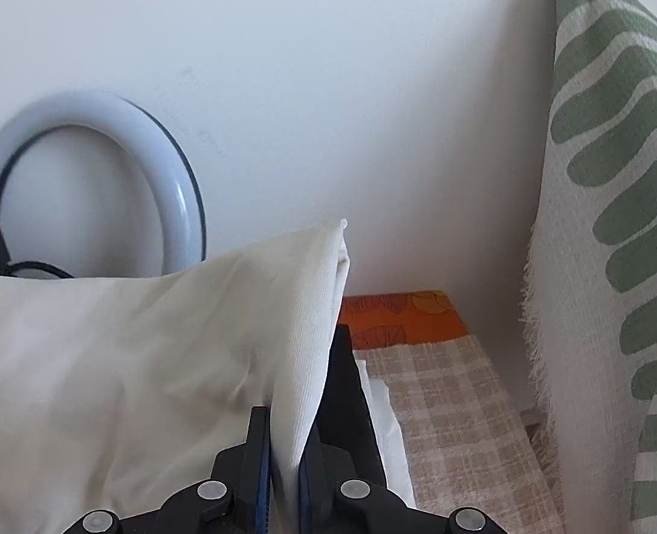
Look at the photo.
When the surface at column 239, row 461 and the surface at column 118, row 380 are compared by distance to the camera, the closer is the surface at column 239, row 461.
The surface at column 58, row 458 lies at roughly 11.4 cm from the camera.
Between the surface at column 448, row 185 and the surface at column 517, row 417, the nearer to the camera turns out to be the surface at column 517, row 417.
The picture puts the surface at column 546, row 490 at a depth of 20.3 cm.
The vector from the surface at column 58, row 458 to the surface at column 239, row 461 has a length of 11.1 cm.
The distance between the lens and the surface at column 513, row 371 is 51.0 cm.
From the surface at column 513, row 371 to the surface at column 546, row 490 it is 33.1 cm.
